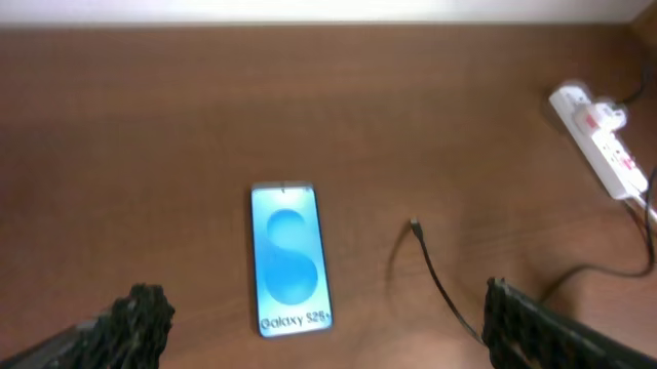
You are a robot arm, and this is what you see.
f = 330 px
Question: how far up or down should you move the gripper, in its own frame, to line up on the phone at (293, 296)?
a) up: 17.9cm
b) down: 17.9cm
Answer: b

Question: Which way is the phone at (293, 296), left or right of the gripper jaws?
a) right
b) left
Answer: b

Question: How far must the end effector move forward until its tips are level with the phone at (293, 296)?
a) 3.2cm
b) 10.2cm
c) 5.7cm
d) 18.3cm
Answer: d

